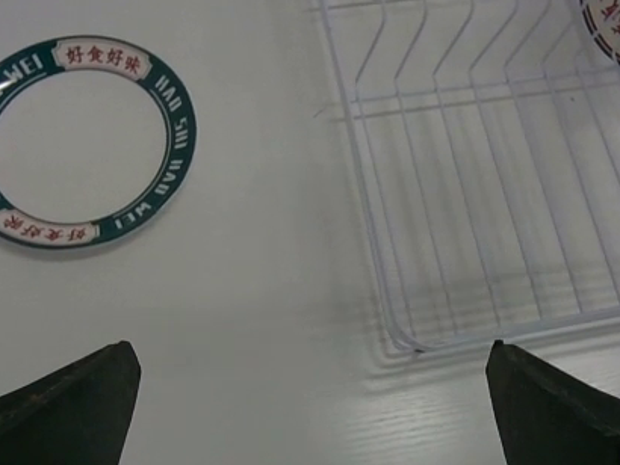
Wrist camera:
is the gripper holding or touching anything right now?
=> No, the gripper looks empty and isn't touching anything.
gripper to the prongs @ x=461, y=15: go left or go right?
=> Right
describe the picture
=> A wrist-camera view looks down at a pale surface with a green-rimmed white plate on the left, a white wire rack on the right, part of another patterned rim in the top right corner, and two dark gripper fingers at the bottom.
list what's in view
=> plates, white wire rack, gripper fingers, pale tabletop
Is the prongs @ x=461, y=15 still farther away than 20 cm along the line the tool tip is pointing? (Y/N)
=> Y
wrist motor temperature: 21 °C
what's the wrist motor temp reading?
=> The wrist motor temperature is 21 °C.
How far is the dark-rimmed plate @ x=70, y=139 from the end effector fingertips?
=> Around 37.7 cm
